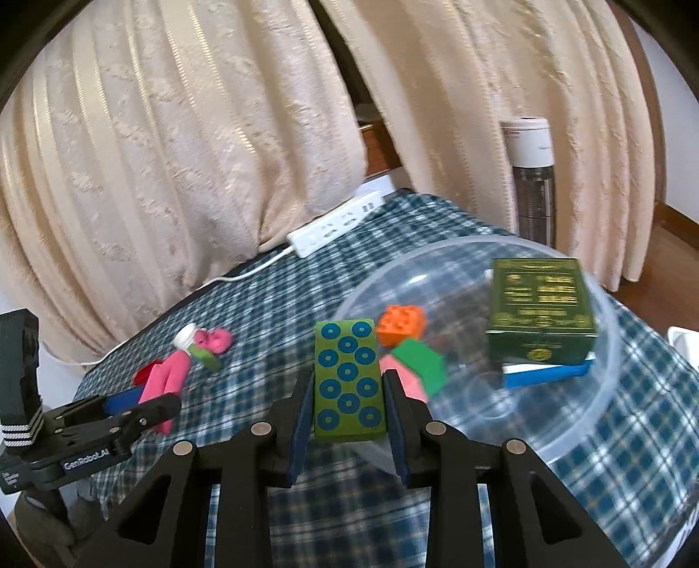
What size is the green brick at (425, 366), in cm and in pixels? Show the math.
Real size ≈ 4.2 cm
Opposite edges: (403, 340), (443, 387)
Size in the image = √((443 - 403)² + (387 - 340)²) = 62 px
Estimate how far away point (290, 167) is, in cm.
47.1
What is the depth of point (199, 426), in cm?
23.7
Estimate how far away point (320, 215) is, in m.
0.445
